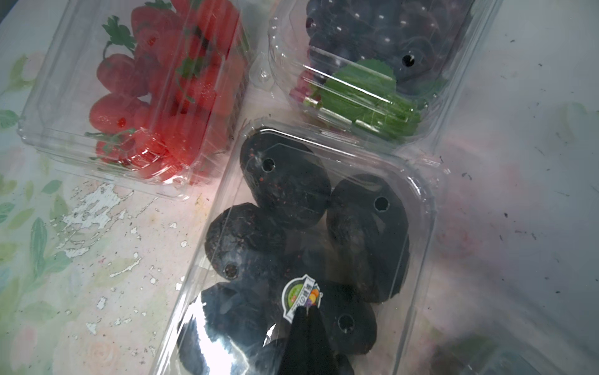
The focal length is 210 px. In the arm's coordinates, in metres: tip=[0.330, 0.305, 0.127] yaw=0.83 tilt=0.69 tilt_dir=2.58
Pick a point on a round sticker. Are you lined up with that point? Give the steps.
Round sticker: at (301, 293)
Where the gripper would land if it went straight down: (310, 297)
Error right in the picture ~ -0.006 m
Error up in the picture ~ 0.002 m
Picture right, in the arm's axes = (cos(yaw), sin(yaw)) = (cos(0.83), sin(0.83)) = (0.675, 0.738)
Picture up, in the arm's axes = (-sin(yaw), cos(yaw)) = (-0.738, 0.675)
Move = error right * picture right + error up * picture up = -0.006 * (0.675, 0.738) + 0.002 * (-0.738, 0.675) = (-0.006, -0.003) m
New position = tip + move = (0.330, 0.305) + (-0.006, -0.003) = (0.324, 0.302) m
Length of the move = sqrt((-0.006)**2 + (-0.003)**2) = 0.007 m
Lined up (within 0.02 m)? 0.007 < 0.02, so yes
